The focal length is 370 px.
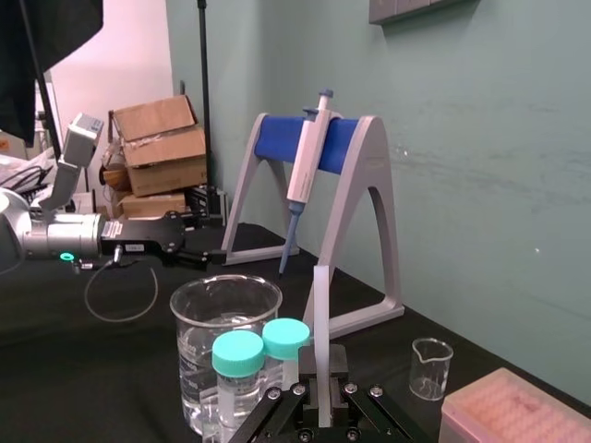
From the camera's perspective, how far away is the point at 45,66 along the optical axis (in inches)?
41.22

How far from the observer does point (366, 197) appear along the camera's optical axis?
975 mm

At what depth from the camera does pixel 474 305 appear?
2.458ft

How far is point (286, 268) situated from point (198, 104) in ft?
5.65

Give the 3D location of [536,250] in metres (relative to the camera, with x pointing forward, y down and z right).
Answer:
(0.630, 0.041, 0.414)

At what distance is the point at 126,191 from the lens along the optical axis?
2113mm

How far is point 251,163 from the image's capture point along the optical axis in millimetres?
635

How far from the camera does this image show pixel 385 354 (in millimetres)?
434

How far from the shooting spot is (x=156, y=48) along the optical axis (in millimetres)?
2416

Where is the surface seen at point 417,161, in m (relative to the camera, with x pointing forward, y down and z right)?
(0.818, -0.150, 0.267)

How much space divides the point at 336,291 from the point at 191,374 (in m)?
0.33

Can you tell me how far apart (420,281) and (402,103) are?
1.366ft

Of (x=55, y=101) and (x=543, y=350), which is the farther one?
(x=55, y=101)

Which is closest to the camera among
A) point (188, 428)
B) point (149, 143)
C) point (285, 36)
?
point (188, 428)

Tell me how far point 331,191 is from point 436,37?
497mm

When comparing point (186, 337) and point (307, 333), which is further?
point (186, 337)

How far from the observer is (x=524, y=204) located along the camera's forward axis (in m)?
0.63

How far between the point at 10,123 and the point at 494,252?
52.60 inches

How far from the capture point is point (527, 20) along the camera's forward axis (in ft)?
1.94

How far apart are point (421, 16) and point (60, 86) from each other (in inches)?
89.94

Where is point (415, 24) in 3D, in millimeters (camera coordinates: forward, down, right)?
(774, -436, 249)

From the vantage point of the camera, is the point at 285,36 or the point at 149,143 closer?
the point at 285,36

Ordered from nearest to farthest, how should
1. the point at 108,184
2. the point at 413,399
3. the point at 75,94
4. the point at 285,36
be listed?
the point at 413,399 < the point at 285,36 < the point at 108,184 < the point at 75,94
